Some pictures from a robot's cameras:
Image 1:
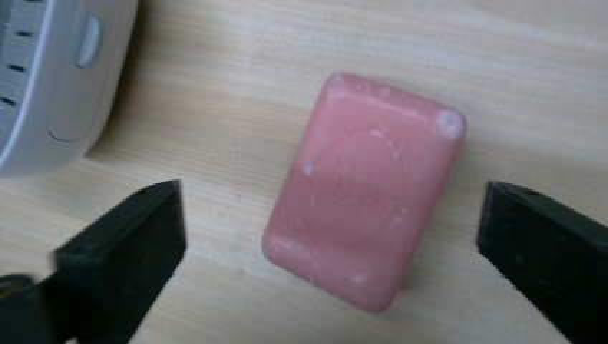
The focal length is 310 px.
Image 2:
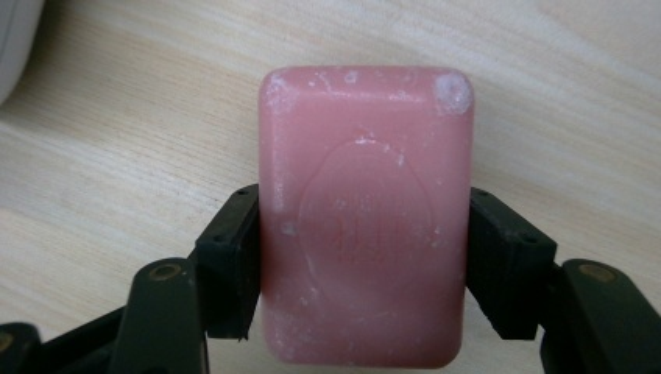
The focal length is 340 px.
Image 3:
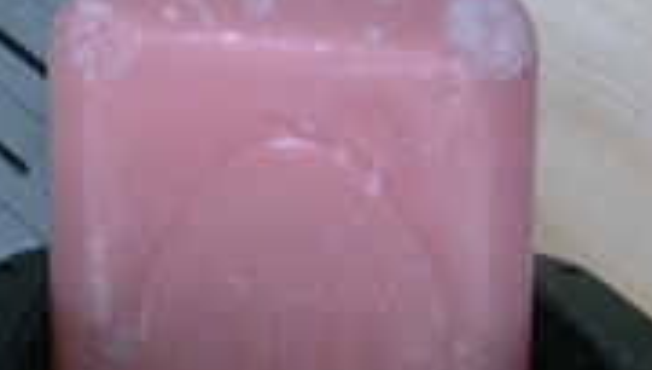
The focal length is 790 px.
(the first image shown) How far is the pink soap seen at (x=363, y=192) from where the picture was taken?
10.6 cm

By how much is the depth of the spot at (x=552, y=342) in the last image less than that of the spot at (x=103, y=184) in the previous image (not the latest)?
4.7 cm

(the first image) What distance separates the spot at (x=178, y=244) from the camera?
8.3 cm

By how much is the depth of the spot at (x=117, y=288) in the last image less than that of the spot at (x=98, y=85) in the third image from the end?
5.5 cm

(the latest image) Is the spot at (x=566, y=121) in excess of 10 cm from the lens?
yes

